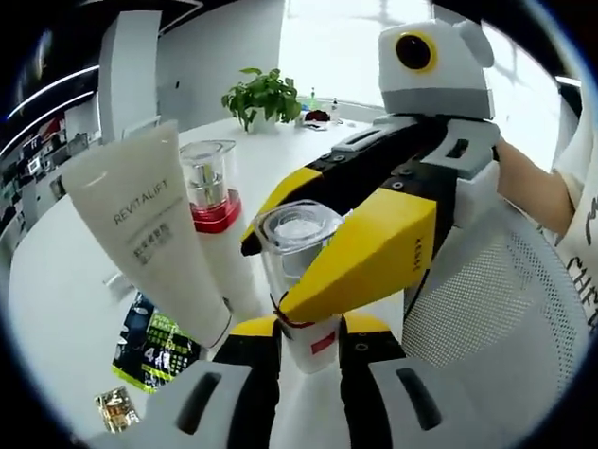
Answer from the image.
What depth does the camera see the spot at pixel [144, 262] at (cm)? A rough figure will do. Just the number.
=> 7
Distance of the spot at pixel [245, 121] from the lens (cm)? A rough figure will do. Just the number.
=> 83
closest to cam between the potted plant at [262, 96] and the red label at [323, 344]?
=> red label
